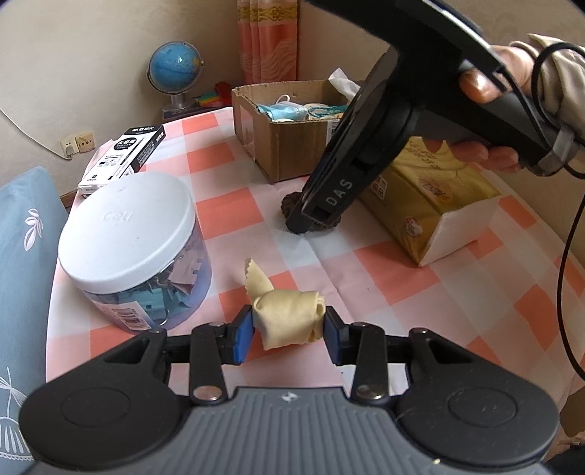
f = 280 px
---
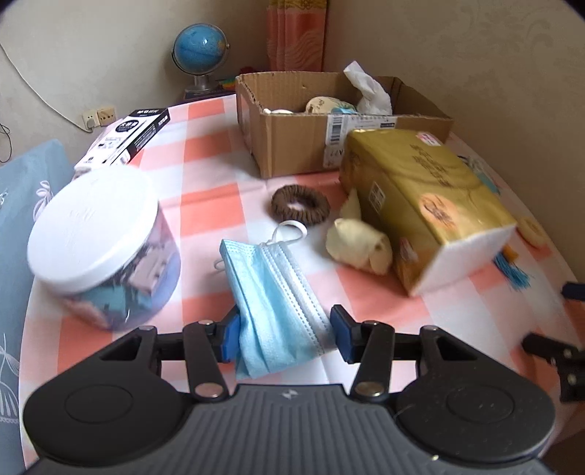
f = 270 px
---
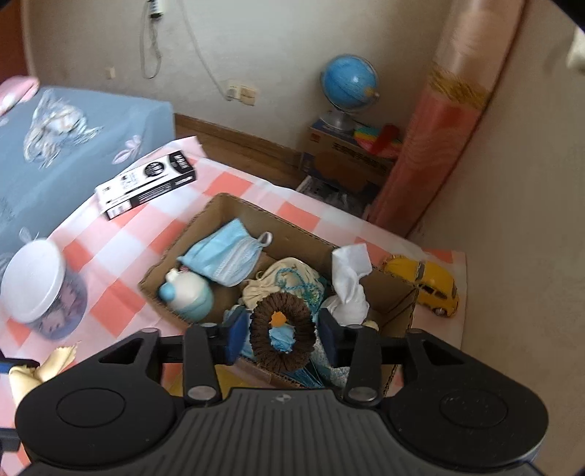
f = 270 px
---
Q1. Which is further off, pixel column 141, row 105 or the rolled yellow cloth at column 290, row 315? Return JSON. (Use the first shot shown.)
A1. {"answer": "pixel column 141, row 105"}

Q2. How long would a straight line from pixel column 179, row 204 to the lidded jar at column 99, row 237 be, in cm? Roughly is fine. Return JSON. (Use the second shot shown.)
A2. {"answer_cm": 12}

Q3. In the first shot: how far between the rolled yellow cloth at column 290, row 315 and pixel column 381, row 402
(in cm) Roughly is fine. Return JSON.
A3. {"answer_cm": 8}

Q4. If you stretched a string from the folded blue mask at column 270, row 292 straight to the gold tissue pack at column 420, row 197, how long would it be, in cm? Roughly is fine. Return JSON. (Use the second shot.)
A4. {"answer_cm": 11}

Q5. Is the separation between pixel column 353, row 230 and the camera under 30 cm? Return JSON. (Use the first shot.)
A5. {"answer": true}

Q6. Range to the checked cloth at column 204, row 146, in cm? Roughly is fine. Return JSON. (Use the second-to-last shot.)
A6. {"answer_cm": 29}

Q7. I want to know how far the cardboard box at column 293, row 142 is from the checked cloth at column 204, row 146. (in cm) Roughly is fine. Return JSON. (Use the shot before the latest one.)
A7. {"answer_cm": 13}

